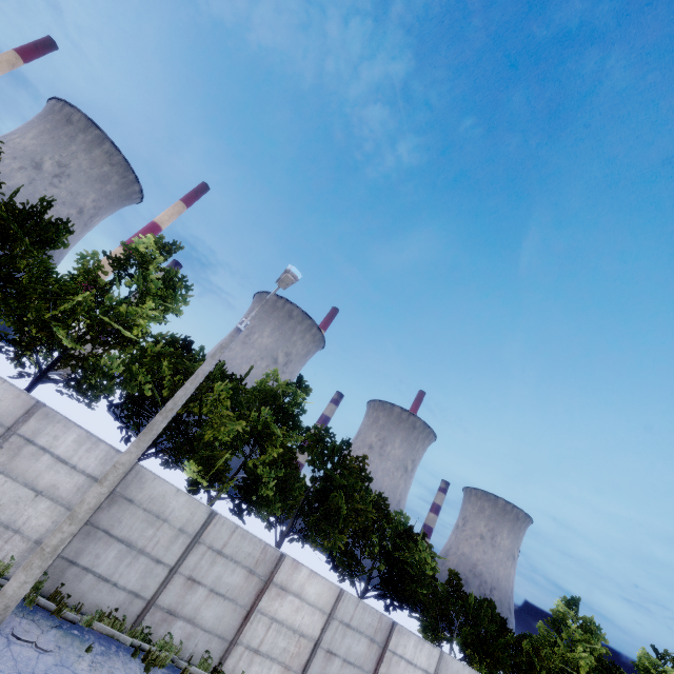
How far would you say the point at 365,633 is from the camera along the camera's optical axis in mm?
13102

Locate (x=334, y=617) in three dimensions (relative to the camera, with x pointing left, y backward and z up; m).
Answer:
(0.10, -12.61, -10.50)

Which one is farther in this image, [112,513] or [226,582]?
[226,582]

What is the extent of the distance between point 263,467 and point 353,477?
5340mm

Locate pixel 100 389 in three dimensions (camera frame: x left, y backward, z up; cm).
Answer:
(958, -1366, -211)

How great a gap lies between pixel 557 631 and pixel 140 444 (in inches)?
1239

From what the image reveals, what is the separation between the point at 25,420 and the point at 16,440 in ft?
1.81

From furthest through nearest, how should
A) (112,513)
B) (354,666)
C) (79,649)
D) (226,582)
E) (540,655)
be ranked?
1. (540,655)
2. (354,666)
3. (226,582)
4. (112,513)
5. (79,649)

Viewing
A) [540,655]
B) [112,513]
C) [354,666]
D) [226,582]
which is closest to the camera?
[112,513]

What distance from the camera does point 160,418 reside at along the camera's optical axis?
9.35 meters

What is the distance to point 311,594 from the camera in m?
12.3

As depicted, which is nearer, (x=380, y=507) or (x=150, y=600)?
(x=150, y=600)

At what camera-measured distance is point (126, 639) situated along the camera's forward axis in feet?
30.5

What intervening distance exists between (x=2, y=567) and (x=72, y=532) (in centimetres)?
272

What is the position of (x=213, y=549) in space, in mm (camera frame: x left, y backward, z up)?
(4022, -10953, -6897)

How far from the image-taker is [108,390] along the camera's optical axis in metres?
13.7

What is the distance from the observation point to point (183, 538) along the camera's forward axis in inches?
418

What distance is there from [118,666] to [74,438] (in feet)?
19.2

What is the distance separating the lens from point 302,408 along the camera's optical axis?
16578 millimetres

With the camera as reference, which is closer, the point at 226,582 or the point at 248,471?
the point at 226,582

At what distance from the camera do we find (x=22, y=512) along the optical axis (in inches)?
356

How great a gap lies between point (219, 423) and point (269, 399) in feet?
11.1

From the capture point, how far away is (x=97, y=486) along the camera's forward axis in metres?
8.45
